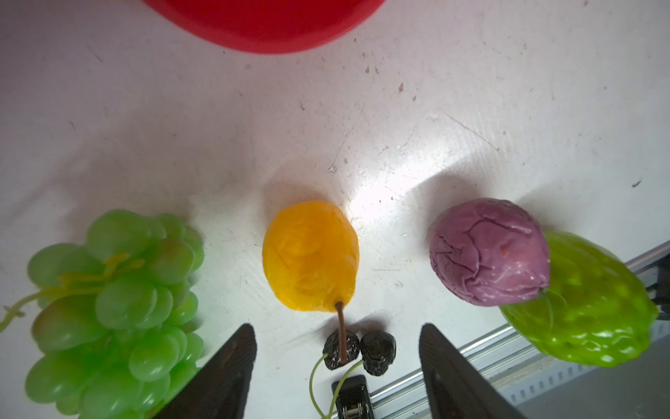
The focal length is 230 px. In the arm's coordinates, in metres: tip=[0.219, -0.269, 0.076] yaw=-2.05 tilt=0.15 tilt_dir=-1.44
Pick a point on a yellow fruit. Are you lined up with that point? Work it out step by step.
Yellow fruit: pixel (310, 245)
Going straight down, the gripper lands at: (321, 246)
Error right in the picture ≈ -0.007 m
Error up in the picture ≈ 0.027 m
Picture right, in the arm's axes = (cos(yaw), sin(yaw)) = (cos(-2.05), sin(-2.05)) = (-0.461, -0.887)
Picture up, in the arm's axes = (-sin(yaw), cos(yaw)) = (0.887, -0.461)
Move = error right × picture right + error up × picture up = -0.007 × (-0.461, -0.887) + 0.027 × (0.887, -0.461) = (0.027, -0.006) m
New position = tip + move = (0.219, -0.269) + (0.027, -0.006) = (0.246, -0.275) m
Length of the move = √(0.027² + (-0.006)²) = 0.028 m
Lined up (within 0.02 m)? 0.028 ≥ 0.02, so no
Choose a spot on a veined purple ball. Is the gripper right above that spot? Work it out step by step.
Veined purple ball: pixel (489, 248)
Going straight down, the gripper lands at: (321, 246)
Error right in the picture ≈ 0.082 m
Error up in the picture ≈ 0.020 m
Picture right, in the arm's axes = (cos(yaw), sin(yaw)) = (cos(-2.05), sin(-2.05)) = (-0.461, -0.887)
Picture up, in the arm's axes = (-sin(yaw), cos(yaw)) = (0.887, -0.461)
Move = error right × picture right + error up × picture up = 0.082 × (-0.461, -0.887) + 0.020 × (0.887, -0.461) = (-0.020, -0.082) m
New position = tip + move = (0.219, -0.269) + (-0.020, -0.082) = (0.199, -0.351) m
Length of the move = √((-0.020)² + (-0.082)²) = 0.084 m
Lined up (within 0.02 m)? 0.084 ≥ 0.02, so no
